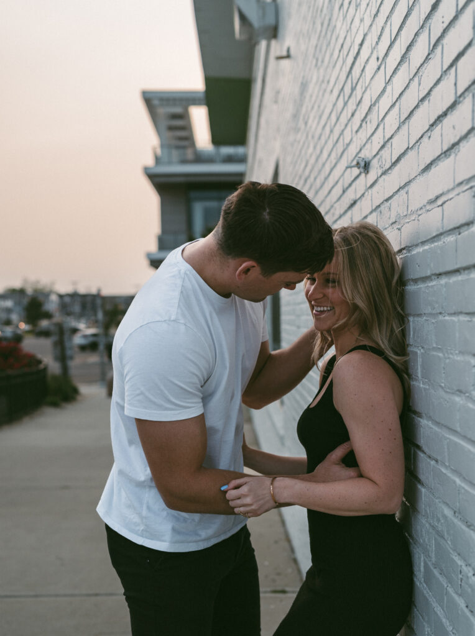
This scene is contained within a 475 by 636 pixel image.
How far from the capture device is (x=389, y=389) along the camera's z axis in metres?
1.67

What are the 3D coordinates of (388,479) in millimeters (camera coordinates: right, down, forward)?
(449, 480, 1641)

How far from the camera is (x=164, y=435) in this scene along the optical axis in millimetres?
1721

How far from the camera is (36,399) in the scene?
11648 millimetres

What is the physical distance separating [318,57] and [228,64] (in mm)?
8408

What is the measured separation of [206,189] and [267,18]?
63.8 feet

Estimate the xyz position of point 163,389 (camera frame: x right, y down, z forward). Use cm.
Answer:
(-23, 22, 169)

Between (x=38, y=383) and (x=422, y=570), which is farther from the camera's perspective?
(x=38, y=383)

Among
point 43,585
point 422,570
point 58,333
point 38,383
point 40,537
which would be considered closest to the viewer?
point 422,570

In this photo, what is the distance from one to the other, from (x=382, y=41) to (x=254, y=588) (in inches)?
83.9

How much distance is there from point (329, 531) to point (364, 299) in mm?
783

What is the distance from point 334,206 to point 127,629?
9.12 feet

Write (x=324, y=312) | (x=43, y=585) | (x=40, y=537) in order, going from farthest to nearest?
(x=40, y=537) > (x=43, y=585) > (x=324, y=312)

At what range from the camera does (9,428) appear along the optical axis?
9.56 metres

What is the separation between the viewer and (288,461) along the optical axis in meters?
2.42

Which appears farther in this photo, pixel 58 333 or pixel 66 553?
pixel 58 333

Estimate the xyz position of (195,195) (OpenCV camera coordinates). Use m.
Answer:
(-1.87, -5.46, 24.72)

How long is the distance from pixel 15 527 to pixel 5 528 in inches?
3.1

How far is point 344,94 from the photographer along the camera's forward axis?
2543 millimetres

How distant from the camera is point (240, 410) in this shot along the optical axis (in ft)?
6.95

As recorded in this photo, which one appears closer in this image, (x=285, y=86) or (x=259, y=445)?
(x=285, y=86)

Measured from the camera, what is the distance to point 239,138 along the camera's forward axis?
16938 millimetres

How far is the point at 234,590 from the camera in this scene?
2.21m
